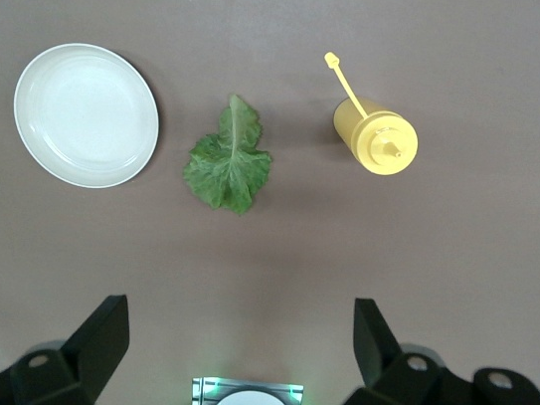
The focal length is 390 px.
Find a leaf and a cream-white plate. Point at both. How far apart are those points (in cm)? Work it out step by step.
Leaf: at (226, 171), depth ≈ 54.8 cm
Cream-white plate: at (85, 108), depth ≈ 53.9 cm
Gap in the image plane ≈ 21.7 cm
Depth gap = 54.8 - 53.9 = 0.9 cm
Distance = sqrt(gap in the image plane^2 + depth gap^2) = sqrt(21.7^2 + 0.9^2) = 21.7 cm
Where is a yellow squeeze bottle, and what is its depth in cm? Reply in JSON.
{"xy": [381, 138], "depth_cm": 37.5}
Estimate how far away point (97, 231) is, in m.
0.599
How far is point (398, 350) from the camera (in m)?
0.115
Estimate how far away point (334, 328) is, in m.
0.643
